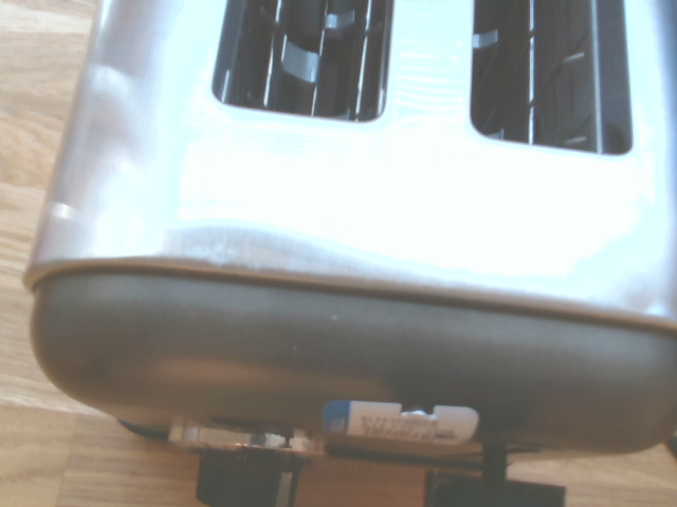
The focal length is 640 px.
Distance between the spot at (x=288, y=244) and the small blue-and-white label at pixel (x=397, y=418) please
From the spot at (x=288, y=244) to the small blue-and-white label at pixel (x=397, y=418) it is 43 mm.
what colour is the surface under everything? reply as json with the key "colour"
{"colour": "light brown"}
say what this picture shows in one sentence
a close-up, seen from above, of a shiny silver toaster with two slots and a dark grey end, sitting on a light wooden surface.
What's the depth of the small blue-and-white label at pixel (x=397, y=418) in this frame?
The small blue-and-white label at pixel (x=397, y=418) appears at a camera distance of 133 mm.
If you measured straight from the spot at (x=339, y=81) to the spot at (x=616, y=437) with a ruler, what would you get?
The actual distance between the spot at (x=339, y=81) and the spot at (x=616, y=437) is close to 160 mm.
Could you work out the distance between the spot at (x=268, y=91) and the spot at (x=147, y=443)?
The spot at (x=268, y=91) and the spot at (x=147, y=443) sit about 160 mm from each other.
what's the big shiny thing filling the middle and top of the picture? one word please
toaster
